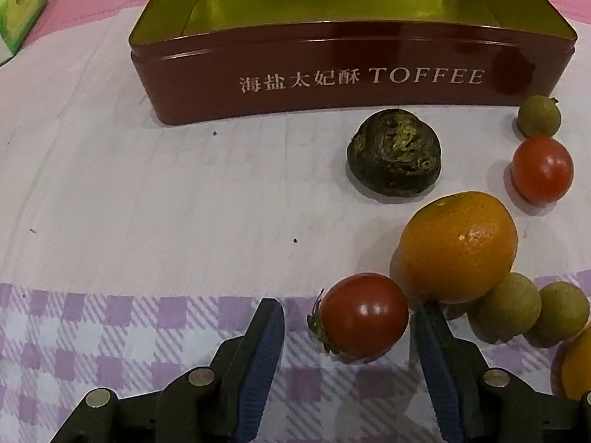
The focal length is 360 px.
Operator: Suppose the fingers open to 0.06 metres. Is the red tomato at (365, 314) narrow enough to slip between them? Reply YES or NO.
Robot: YES
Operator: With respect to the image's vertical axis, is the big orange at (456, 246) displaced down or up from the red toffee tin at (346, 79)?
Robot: down
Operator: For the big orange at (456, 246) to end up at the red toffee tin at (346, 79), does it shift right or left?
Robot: left
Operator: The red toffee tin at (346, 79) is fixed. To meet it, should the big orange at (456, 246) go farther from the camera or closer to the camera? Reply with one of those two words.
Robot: farther
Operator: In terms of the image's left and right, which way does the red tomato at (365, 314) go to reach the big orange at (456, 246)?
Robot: right
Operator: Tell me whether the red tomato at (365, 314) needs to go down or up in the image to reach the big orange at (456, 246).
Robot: up
